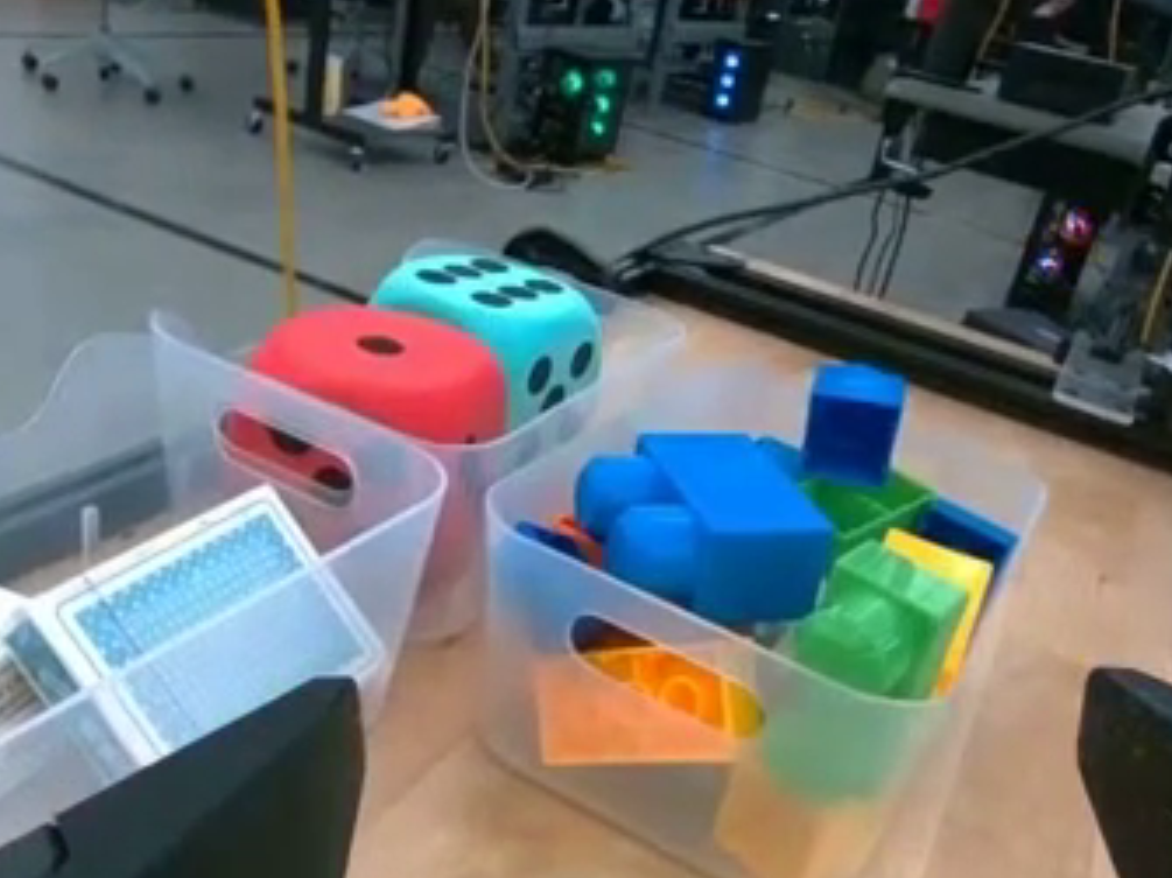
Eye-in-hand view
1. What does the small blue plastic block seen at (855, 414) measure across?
The breadth of the small blue plastic block seen at (855, 414) is about 0.028 m.
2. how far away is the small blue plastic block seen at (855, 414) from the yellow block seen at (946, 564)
The yellow block seen at (946, 564) and the small blue plastic block seen at (855, 414) are 0.062 m apart.
